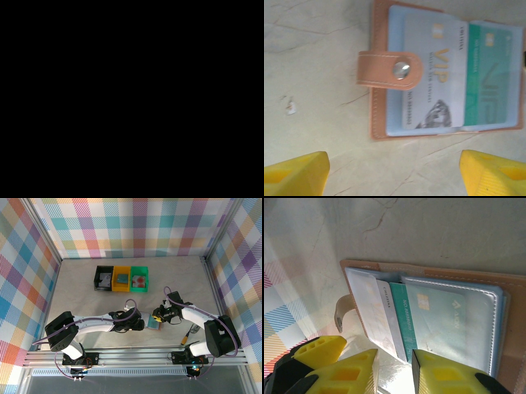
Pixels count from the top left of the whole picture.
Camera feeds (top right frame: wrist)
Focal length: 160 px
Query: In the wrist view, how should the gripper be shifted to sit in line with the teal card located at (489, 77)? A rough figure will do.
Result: right 9 cm; up 3 cm
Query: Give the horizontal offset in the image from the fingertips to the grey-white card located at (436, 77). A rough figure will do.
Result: right 3 cm
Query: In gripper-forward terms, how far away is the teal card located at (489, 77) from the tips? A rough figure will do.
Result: 7 cm
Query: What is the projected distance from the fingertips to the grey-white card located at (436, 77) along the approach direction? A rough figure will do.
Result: 5 cm
